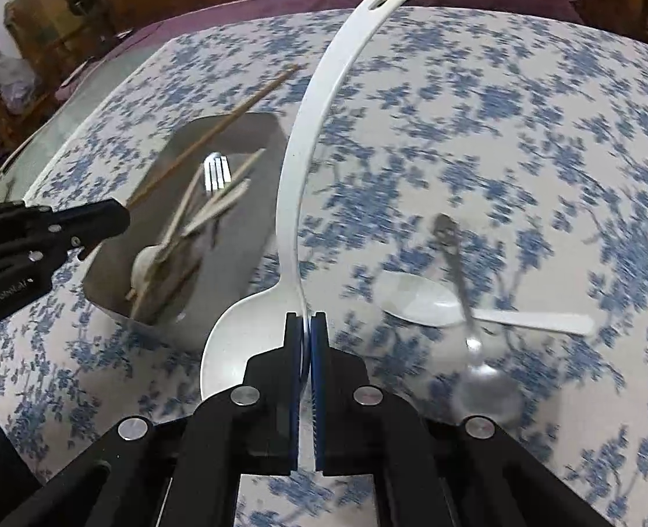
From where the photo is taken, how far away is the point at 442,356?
0.21 m

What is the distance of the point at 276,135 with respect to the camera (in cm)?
27.8

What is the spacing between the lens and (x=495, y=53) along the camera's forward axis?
366 millimetres

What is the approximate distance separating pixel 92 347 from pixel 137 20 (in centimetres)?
185.9

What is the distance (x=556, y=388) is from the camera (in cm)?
18.1

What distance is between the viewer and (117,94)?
0.58 metres

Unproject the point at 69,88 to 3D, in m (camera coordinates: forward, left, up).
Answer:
(1.117, 1.092, 0.734)

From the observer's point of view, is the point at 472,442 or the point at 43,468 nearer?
the point at 472,442

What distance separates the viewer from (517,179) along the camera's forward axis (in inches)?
10.44

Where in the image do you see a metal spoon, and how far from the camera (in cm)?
(475, 357), 20.7 cm

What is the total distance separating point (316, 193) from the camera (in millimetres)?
307

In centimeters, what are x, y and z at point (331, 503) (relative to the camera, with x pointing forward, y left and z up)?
(18.0, -0.6, -14.4)

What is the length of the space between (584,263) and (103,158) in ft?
1.97

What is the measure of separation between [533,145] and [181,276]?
338mm

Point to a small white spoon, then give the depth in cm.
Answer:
[429,303], 22.7 cm

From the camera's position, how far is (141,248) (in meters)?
0.30

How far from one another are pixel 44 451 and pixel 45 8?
6.602ft

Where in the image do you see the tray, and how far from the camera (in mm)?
[243, 264], 262 mm

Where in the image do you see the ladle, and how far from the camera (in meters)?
[294,169], 0.097 meters

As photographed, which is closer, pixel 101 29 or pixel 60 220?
pixel 60 220

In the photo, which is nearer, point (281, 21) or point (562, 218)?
point (562, 218)
